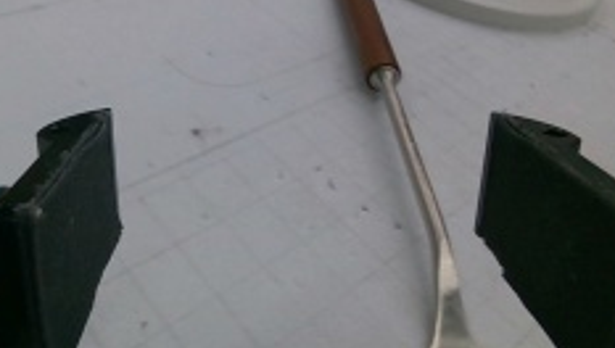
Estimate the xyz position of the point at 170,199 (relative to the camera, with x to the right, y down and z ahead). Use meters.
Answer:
(-0.051, 0.009, 0.209)

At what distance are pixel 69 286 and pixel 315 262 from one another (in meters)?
0.135

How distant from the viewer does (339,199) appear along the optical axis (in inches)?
9.07

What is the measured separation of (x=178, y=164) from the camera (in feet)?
0.725

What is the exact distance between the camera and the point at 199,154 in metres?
0.227

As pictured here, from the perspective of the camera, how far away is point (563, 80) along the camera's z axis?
0.339m

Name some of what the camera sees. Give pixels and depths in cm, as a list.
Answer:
- ladle shaft (420, 188): 23.2 cm

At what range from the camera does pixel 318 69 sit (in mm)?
288

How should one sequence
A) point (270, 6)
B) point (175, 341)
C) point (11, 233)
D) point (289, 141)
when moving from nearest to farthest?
point (11, 233) → point (175, 341) → point (289, 141) → point (270, 6)

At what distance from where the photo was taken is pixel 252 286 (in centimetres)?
19.3

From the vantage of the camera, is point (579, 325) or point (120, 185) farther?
point (120, 185)

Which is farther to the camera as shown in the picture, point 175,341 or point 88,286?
point 175,341

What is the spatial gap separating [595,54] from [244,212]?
0.893ft

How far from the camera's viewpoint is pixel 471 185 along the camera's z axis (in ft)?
0.838

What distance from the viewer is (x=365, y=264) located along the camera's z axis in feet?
0.695

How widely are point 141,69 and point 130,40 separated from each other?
0.023 metres

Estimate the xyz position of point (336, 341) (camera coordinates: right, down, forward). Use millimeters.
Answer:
(8, 52, 188)

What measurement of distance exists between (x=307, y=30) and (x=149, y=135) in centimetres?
12.5
